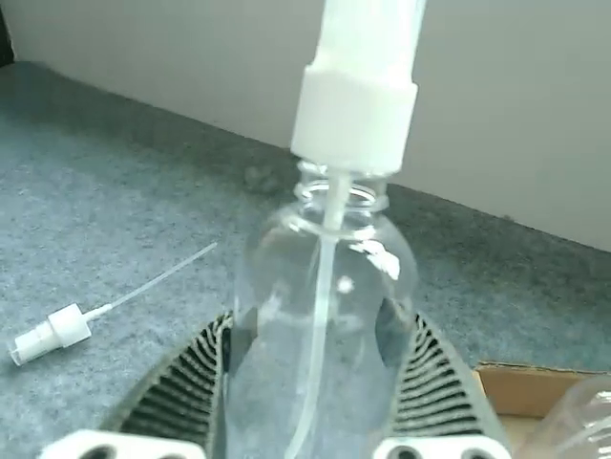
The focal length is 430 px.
Query: Please report the distance between the lens and pixel 172,379. I need it in millimetres. No need to be exact. Tell me briefly.
Result: Somewhere near 89 mm.
Query: What's the distance from my viewpoint to pixel 56,127? I need it in millimetres. No need to be exact. Tell me briefly.
Result: 494 mm or so.
Query: Does the camera see pixel 190,380 from a shorter distance than pixel 548,389? Answer yes or no.
Result: yes
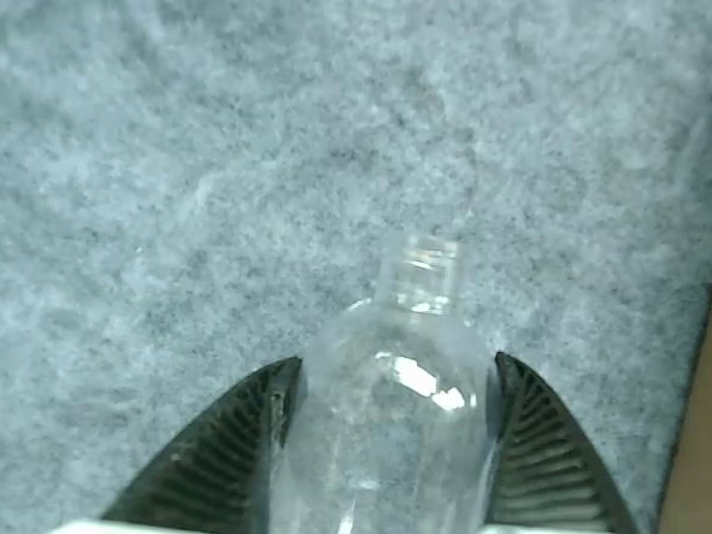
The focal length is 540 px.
Query: Please report the distance between the lens and pixel 474,242. I need it in millimetres. No need to be exact. Tell me briefly.
Result: Somewhere near 127 mm.
Query: What's the distance from my viewpoint to pixel 202,134? I need it in millimetres. No need to be exact. Tell me briefly.
Result: 122 mm or so.
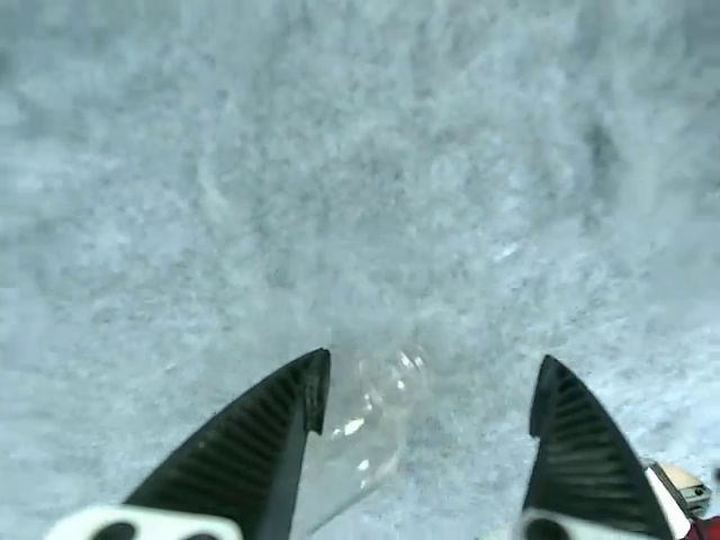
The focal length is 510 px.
Query: Please report the distance between the lens and pixel 248,267. I need it in millimetres. No need to be exact. Tell me briefly.
Result: Somewhere near 125 mm.
Query: What's the distance from my viewpoint to pixel 689,117? I need it in millimetres. No need to be exact. Tell me briefly.
Result: 119 mm or so.
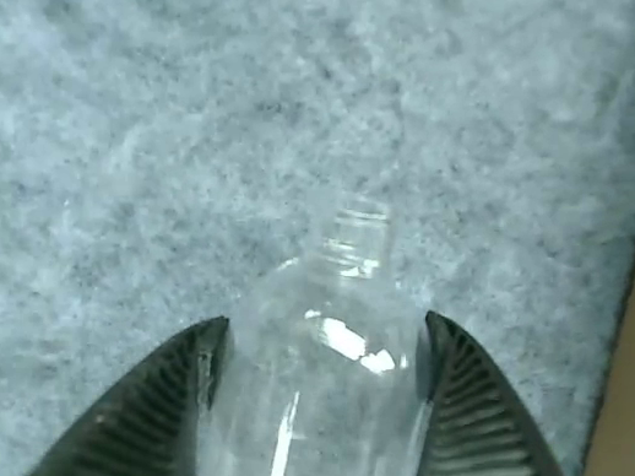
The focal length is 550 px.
Query: Please report the distance between the lens and pixel 565,160. I need it in millimetres. No need to be exact. Tell me briefly.
Result: Somewhere near 133 mm.
Query: What's the distance from my viewpoint to pixel 590,77? I need it in millimetres. No need to be exact. Tell me briefly.
Result: 131 mm or so.
